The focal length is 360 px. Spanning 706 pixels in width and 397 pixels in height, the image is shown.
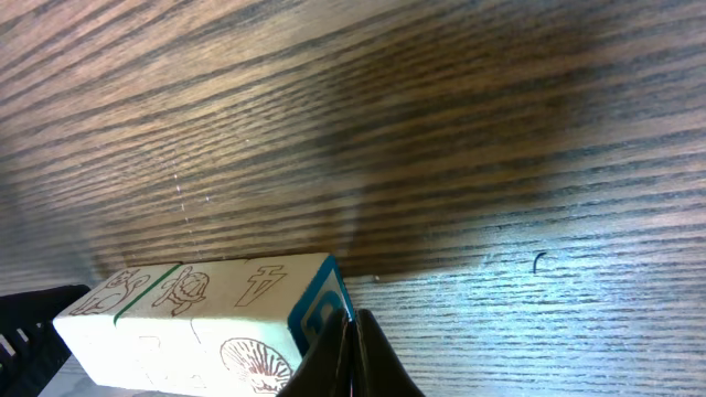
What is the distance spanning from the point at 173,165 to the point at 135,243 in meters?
0.043

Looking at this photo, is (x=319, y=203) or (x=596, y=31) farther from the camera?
(x=319, y=203)

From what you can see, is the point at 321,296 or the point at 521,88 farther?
the point at 321,296

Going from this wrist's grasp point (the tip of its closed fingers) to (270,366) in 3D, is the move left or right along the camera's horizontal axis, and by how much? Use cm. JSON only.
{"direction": "left", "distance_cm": 2.0}

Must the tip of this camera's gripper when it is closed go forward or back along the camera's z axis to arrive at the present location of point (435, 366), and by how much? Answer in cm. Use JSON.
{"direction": "forward", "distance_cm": 1.9}

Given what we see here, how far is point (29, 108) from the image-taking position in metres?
0.120

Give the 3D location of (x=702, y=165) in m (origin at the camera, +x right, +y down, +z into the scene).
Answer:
(0.069, -0.006, 0.070)

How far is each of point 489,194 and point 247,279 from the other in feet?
0.231

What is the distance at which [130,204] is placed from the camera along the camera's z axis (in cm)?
12.5

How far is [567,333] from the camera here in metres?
0.094

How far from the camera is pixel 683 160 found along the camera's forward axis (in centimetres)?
7.0

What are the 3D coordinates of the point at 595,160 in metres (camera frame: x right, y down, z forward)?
(0.052, -0.008, 0.075)

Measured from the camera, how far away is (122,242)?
0.443ft

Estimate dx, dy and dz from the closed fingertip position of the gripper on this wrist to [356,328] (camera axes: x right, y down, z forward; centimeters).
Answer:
(0.2, -0.5, -1.5)

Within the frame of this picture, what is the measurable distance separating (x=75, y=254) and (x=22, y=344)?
36 millimetres

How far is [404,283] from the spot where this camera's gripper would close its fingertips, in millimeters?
21

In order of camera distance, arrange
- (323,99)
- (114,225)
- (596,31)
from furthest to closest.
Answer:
(114,225)
(323,99)
(596,31)

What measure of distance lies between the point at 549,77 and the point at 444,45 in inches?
0.87

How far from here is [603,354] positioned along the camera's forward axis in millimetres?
94

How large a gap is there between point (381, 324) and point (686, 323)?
0.076 metres

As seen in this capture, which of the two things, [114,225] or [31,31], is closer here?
[31,31]

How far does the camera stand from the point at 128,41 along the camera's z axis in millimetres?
98

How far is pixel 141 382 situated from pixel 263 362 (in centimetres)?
5.3

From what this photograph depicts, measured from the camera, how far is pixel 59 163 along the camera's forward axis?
0.127 meters

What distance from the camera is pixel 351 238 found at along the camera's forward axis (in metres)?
0.103

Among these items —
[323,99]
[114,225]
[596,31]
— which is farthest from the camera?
[114,225]

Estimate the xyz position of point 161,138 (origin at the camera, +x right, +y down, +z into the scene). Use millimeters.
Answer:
(-57, -18, 108)
